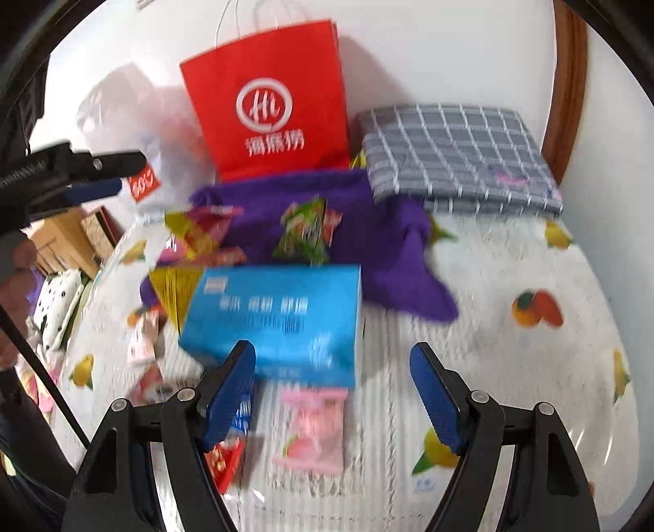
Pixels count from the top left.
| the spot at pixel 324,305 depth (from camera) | 7.4 inches |
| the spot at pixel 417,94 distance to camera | 13.8 inches |
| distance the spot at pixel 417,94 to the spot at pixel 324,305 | 16.7 inches |
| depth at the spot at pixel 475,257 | 10.7 inches |
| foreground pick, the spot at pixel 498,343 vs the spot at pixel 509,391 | The spot at pixel 509,391 |
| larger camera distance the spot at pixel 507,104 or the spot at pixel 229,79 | The spot at pixel 507,104 |
